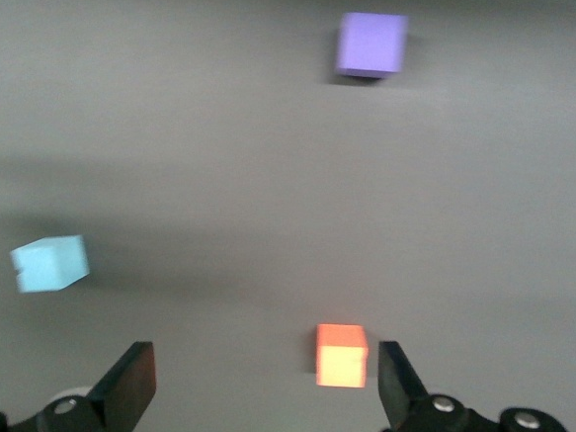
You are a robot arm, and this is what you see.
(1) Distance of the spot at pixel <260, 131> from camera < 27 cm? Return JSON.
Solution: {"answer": false}
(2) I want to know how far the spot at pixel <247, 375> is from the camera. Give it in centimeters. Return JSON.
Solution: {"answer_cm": 60}
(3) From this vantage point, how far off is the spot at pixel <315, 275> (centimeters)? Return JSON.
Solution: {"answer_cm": 56}
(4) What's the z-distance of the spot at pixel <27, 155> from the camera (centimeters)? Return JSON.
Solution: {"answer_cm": 54}
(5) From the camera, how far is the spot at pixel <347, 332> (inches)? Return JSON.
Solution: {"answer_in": 22}
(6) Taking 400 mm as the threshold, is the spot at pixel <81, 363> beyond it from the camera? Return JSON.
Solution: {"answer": true}
